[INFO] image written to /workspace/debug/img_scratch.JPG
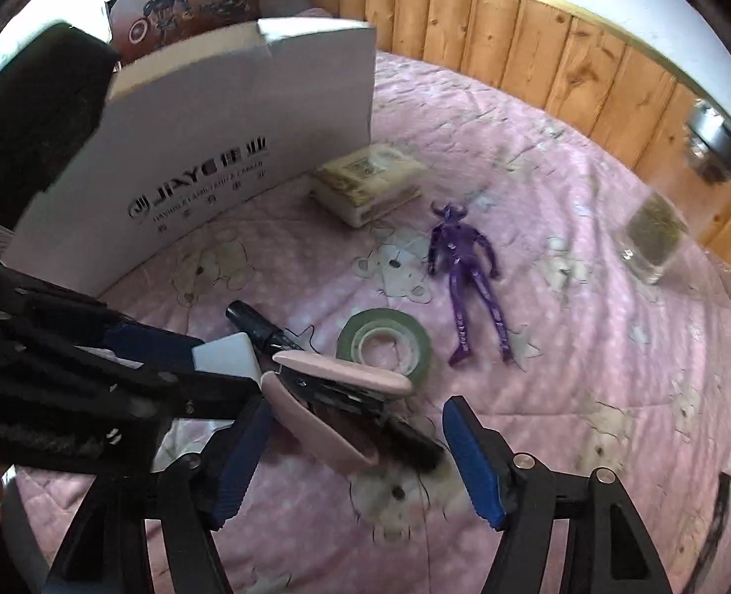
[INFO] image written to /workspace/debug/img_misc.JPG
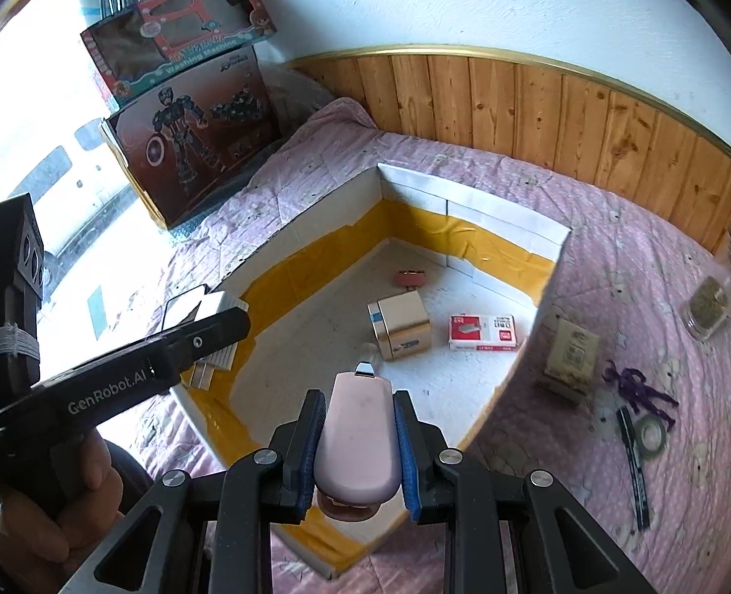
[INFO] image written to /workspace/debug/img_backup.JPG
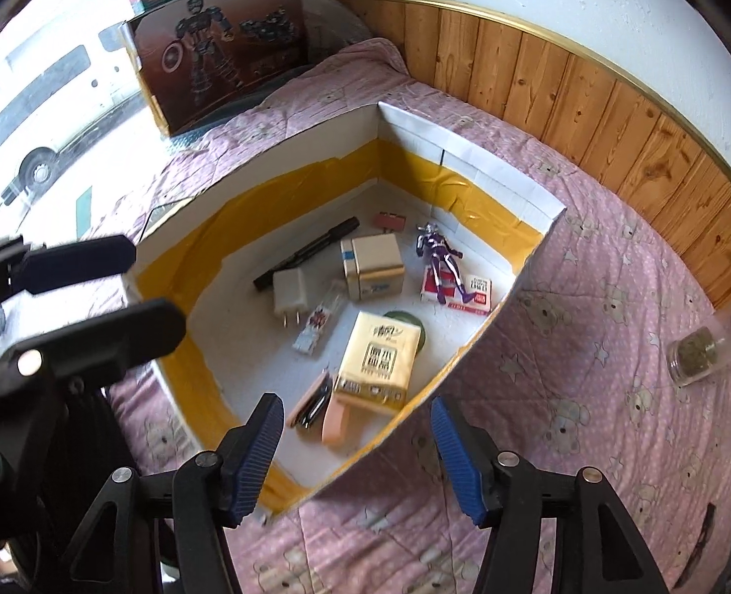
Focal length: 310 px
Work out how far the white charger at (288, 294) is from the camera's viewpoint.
27.8 centimetres
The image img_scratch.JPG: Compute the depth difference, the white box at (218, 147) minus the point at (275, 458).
4.1 centimetres
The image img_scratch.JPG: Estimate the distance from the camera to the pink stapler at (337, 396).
11.7 centimetres
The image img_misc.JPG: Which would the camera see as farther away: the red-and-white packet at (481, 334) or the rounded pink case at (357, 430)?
the red-and-white packet
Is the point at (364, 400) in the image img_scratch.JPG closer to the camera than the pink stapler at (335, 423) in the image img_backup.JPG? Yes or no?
yes
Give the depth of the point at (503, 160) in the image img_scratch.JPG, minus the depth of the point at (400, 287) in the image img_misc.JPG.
-9.0 centimetres
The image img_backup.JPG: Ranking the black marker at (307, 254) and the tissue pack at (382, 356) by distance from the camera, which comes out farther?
the black marker
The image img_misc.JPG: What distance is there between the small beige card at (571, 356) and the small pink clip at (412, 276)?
19.6 centimetres
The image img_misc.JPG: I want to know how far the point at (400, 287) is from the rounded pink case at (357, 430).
27.2 centimetres
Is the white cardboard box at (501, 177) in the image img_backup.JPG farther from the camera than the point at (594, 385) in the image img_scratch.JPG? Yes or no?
yes
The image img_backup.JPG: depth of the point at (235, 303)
29.8 centimetres
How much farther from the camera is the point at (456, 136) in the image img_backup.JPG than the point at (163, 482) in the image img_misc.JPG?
18.8 centimetres
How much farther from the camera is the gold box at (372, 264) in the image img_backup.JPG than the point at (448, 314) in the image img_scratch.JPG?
9.3 centimetres
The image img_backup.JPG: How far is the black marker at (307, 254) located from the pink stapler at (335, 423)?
17.6 centimetres
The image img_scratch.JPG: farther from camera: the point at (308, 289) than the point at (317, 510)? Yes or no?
yes
